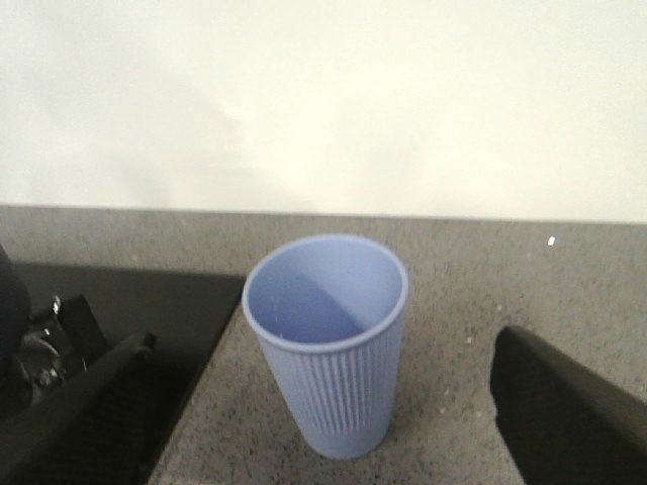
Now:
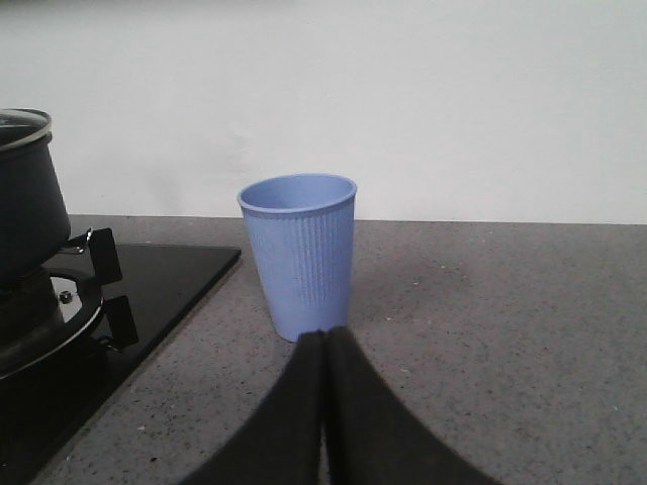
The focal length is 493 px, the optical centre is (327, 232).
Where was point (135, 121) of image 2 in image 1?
[99, 101]
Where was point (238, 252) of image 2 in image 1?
[244, 283]
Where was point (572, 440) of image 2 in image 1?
out of view
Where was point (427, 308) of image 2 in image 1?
[488, 390]
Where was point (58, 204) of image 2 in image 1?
[6, 288]
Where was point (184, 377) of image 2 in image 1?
out of view
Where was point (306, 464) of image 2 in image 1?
on the gripper
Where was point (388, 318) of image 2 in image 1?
[442, 410]
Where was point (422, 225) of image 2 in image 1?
[464, 228]
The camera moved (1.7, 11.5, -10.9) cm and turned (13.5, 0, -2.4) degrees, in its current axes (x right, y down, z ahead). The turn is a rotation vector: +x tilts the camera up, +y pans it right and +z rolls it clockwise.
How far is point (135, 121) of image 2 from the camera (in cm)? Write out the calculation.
In image 1: (99, 101)
Lens distortion: small
With the camera's turn undone = (99, 101) rotated by (-13.5, 0, 2.4) degrees = (110, 211)
Parallax in y = 211 - 121 = 90 px
Pixels from centre = 211 - 232 = -21 px
Depth = (focal length · move down - pixels from centre · move ahead) / parallax = (493 · 11.5 - (-21) · (-10.9)) / 90 = (5669.5 - 228.9) / 90 = 5440.6 / 90 = 60.5 cm
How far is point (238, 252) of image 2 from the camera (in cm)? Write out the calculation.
In image 1: (244, 283)
Lens distortion: small
With the camera's turn undone = (244, 283) rotated by (-13.5, 0, 2.4) degrees = (235, 402)
Parallax in y = 402 - 252 = 150 px
Pixels from centre = 402 - 232 = 170 px
Depth = (focal length · move down - pixels from centre · move ahead) / parallax = (493 · 11.5 - 170 · (-10.9)) / 150 = (5669.5 - (-1853)) / 150 = 7522.5 / 150 = 50.1 cm
